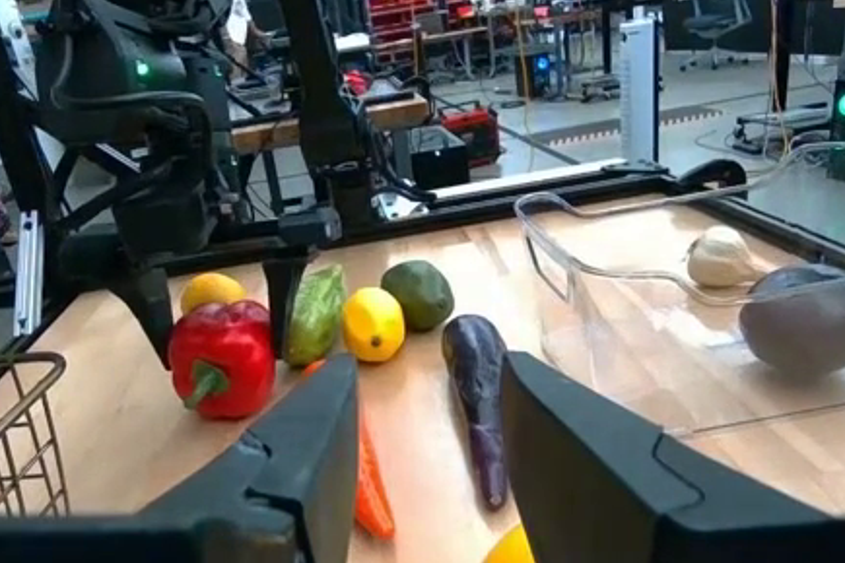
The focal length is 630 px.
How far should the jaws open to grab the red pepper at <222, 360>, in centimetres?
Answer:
Just about 6.7 cm.
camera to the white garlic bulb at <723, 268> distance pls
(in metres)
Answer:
That's 0.479 m.
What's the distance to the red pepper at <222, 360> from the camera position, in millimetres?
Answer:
The red pepper at <222, 360> sits about 416 mm away.
